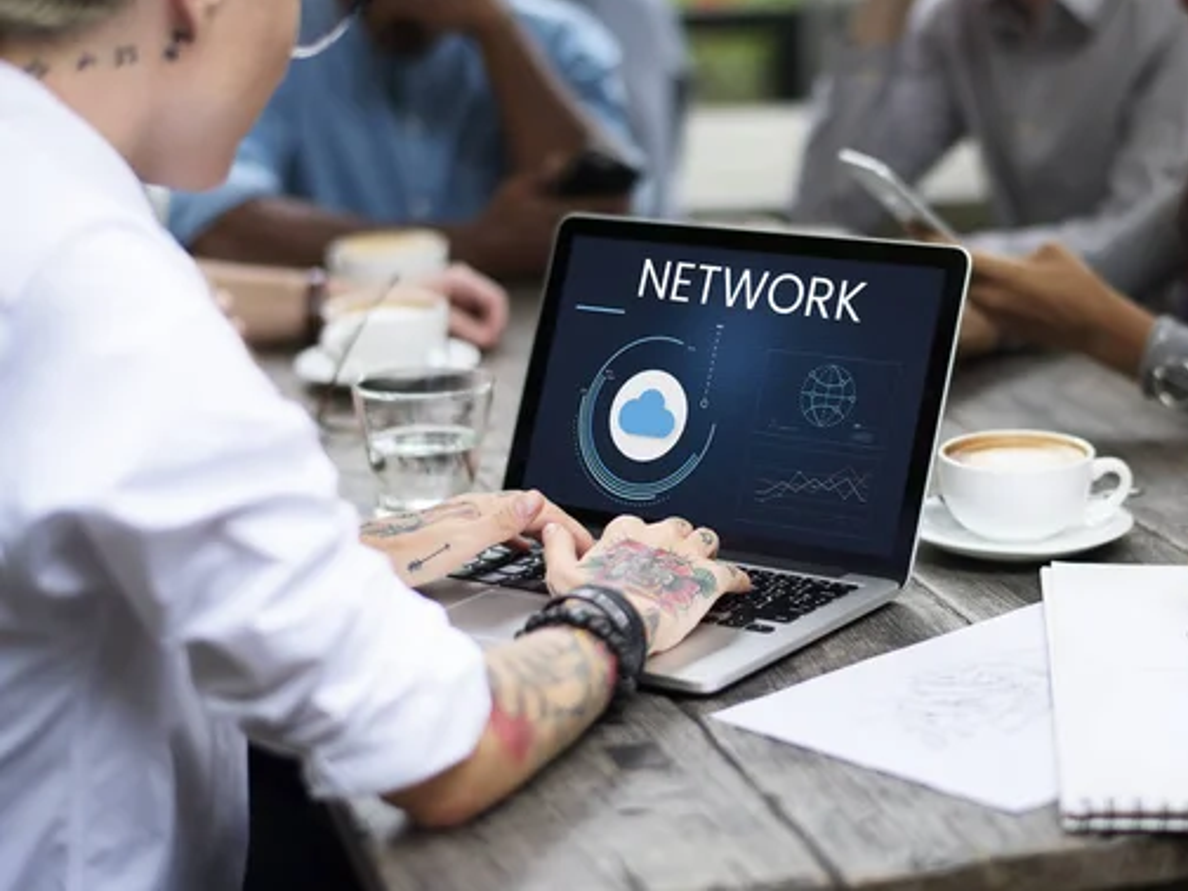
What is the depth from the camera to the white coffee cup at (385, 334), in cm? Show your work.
Opposite edges: (321, 347), (449, 313)
True span across the line of sight ~ 13.7 cm
Span in the image = sqrt((449 - 321)**2 + (347 - 313)**2) = 132 px
Focal length ~ 1860 px
Distance = focal length * true span / span in the image = 1860 * 13.7 / 132 = 193.0 cm
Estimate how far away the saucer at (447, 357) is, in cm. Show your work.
Opposite edges: (294, 368), (481, 355)
True span across the line of sight ~ 19.7 cm
Span in the image = sqrt((481 - 294)**2 + (368 - 355)**2) = 187 px
Distance = focal length * true span / span in the image = 1860 * 19.7 / 187 = 195.9 cm
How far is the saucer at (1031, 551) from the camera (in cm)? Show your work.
Opposite edges: (920, 522), (1130, 531)
True span across the line of sight ~ 15.0 cm
Span in the image = sqrt((1130 - 920)**2 + (531 - 522)**2) = 210 px
Distance = focal length * true span / span in the image = 1860 * 15.0 / 210 = 132.9 cm
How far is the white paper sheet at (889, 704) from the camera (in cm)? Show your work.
Opposite edges: (713, 717), (1042, 606)
True span across the line of sight ~ 19.4 cm
Span in the image = sqrt((1042 - 713)**2 + (717 - 606)**2) = 347 px
Distance = focal length * true span / span in the image = 1860 * 19.4 / 347 = 104.0 cm
